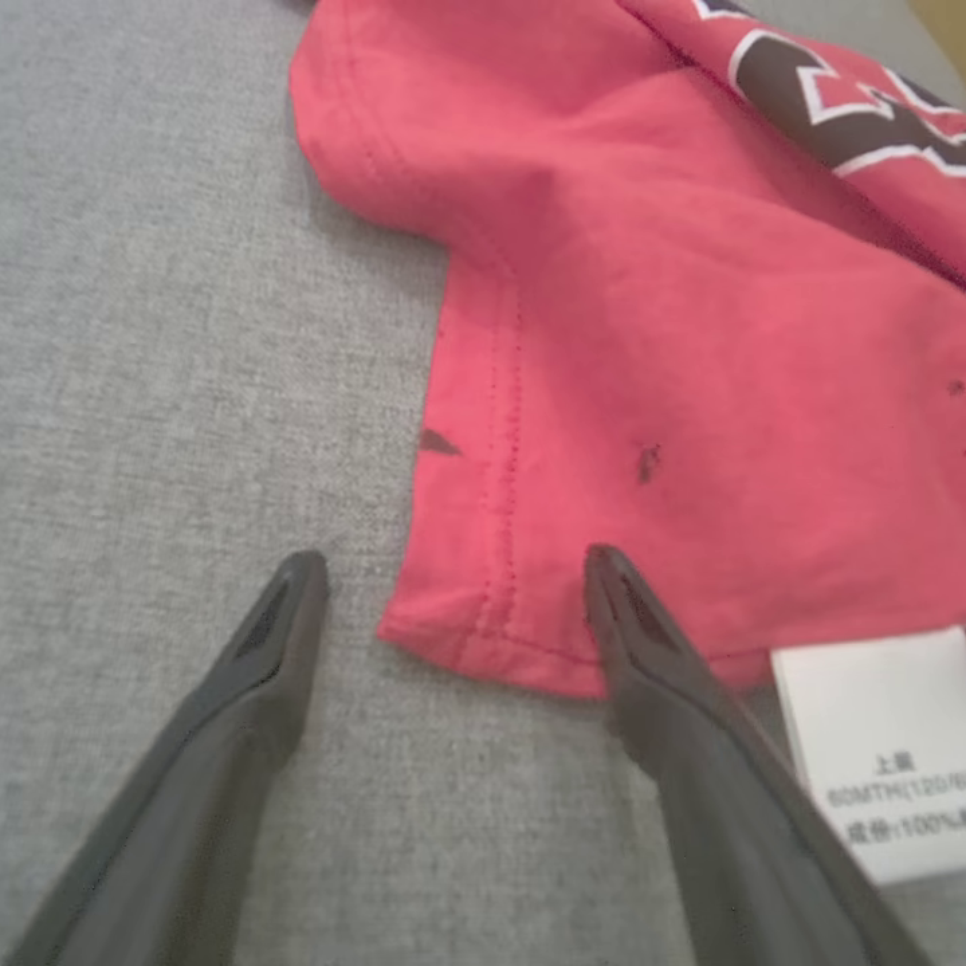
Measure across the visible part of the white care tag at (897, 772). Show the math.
Real size ≈ 3.2 cm
Opposite edges: (867, 640), (921, 877)
Apparent size = √((921 − 867)² + (877 − 640)²) = 243 px
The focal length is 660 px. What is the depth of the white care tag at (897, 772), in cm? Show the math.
Distance = focal length × real size / apparent size = 660 × 3.2 / 243 = 8.7 cm
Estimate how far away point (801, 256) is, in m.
0.121
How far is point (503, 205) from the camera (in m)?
0.127
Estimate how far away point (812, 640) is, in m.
0.097
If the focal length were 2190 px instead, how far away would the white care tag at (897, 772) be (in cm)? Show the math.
Distance = focal length × real size / apparent size = 2190 × 3.2 / 243 = 28.8 cm
